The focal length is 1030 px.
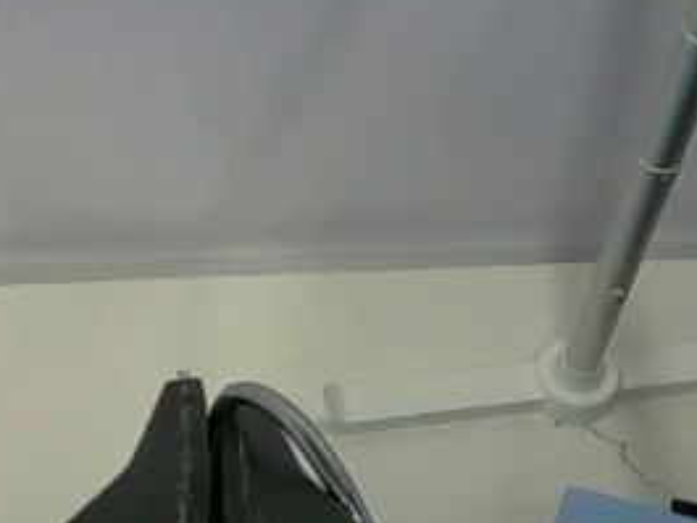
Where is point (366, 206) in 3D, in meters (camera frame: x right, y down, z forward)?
(0.013, -0.042, 0.802)

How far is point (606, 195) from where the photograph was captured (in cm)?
80.7

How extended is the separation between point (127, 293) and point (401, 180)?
0.236 metres

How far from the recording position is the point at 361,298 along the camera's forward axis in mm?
816

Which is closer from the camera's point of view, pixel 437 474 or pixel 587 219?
pixel 437 474

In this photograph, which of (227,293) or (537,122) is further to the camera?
(227,293)

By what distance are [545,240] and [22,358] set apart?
0.423m

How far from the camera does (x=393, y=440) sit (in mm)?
741

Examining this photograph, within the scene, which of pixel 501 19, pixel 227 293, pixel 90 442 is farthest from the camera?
pixel 227 293

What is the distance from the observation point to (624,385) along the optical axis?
2.453 feet

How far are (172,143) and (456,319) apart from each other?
25.4 cm

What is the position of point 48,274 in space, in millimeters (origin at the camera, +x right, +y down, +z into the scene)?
(-248, 11, 831)

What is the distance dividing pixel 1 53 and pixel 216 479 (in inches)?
24.13

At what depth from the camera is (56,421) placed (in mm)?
750

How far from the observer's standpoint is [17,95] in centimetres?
69.0

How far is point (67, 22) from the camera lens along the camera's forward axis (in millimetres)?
642

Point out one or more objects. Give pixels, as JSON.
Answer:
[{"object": "silver hook", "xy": [285, 421]}]

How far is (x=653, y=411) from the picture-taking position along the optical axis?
754 mm
